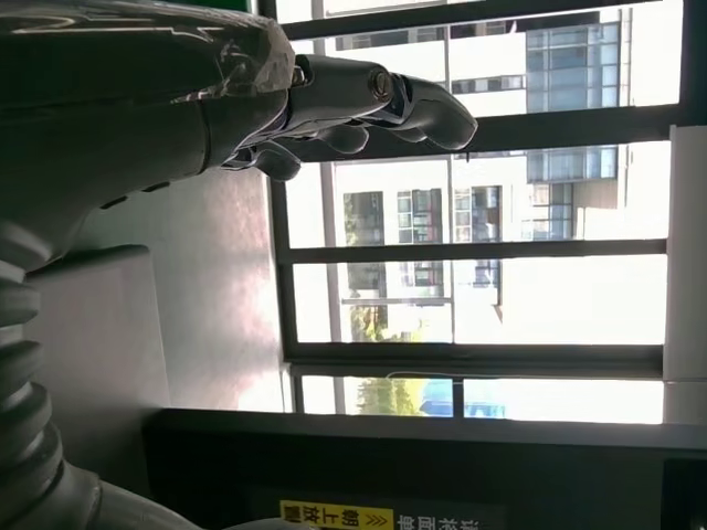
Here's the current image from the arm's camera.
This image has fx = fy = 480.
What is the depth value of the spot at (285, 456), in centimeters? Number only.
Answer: 33.0
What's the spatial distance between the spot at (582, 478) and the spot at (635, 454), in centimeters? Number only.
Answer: 3.4
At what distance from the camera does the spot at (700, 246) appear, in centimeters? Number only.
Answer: 189.1
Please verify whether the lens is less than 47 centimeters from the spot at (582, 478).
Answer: Yep.
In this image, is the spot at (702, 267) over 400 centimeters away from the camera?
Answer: Nope.
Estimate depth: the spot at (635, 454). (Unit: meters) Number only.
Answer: 0.282
